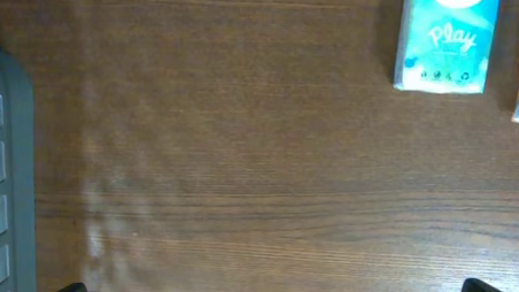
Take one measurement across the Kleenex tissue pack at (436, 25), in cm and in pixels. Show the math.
Actual size: about 5.5 cm
Opposite edges: (402, 21), (492, 34)
Size in the image = sqrt((492 - 402)^2 + (34 - 21)^2) = 91 px
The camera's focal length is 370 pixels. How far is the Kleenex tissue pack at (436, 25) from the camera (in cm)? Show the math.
Depth = focal length * actual size / size in the image = 370 * 5.5 / 91 = 22.4 cm
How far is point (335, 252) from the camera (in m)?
0.291
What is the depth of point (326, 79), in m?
0.269
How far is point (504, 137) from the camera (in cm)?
26.6
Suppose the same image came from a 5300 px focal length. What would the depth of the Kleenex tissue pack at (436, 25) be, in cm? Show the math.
Depth = focal length * actual size / size in the image = 5300 * 5.5 / 91 = 320.3 cm
